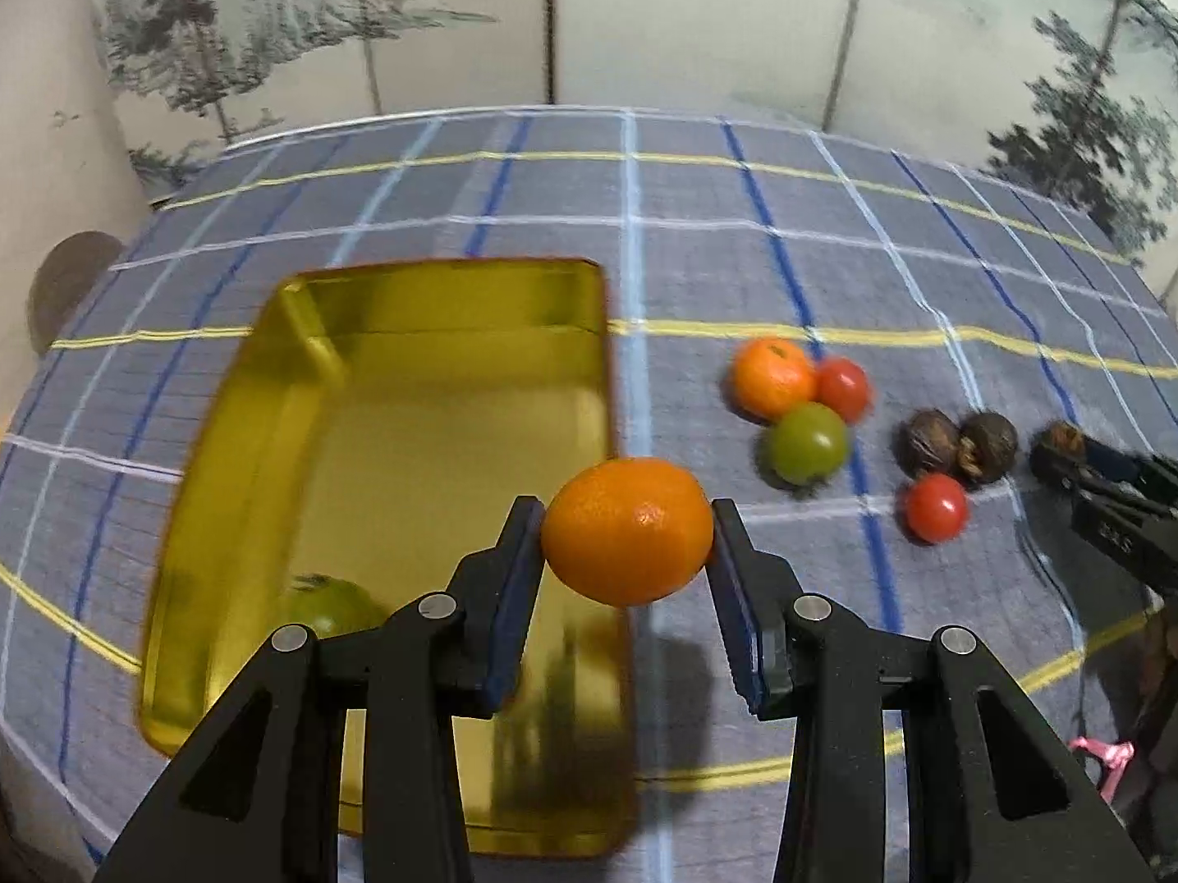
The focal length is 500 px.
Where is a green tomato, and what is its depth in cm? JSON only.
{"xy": [807, 441], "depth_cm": 19.6}
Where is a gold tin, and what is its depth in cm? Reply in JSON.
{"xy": [440, 349], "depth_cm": 25.4}
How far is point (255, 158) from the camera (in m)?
0.440
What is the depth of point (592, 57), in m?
0.716
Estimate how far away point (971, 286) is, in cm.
32.9
